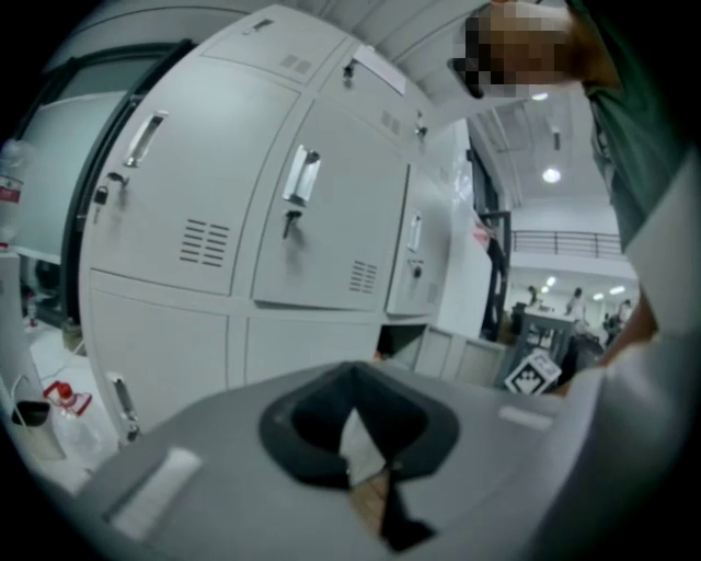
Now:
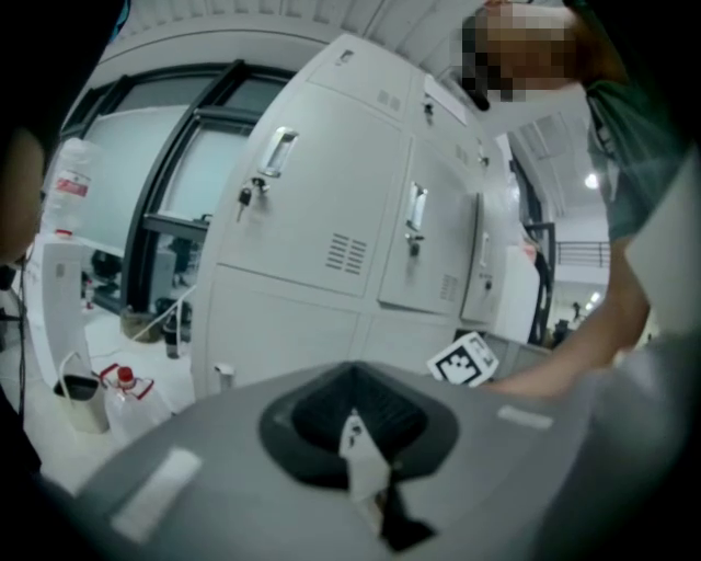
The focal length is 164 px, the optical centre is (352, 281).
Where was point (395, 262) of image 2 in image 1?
[271, 248]
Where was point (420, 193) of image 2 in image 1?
[310, 160]
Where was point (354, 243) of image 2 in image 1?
[213, 229]
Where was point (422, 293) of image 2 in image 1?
[318, 285]
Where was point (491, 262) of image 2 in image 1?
[422, 245]
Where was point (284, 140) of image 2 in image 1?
[153, 124]
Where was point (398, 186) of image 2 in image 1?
[281, 154]
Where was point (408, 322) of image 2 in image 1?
[302, 323]
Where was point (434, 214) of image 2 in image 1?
[337, 187]
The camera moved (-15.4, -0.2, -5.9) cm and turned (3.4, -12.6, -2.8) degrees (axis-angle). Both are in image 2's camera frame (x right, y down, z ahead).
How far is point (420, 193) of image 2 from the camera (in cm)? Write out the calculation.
Same point in image 1: (310, 160)
Lens distortion: too large to triangulate
Estimated depth ~ 33.3 cm
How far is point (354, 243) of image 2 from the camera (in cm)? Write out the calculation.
Same point in image 1: (213, 229)
Lens distortion: too large to triangulate
Estimated depth ~ 29.3 cm
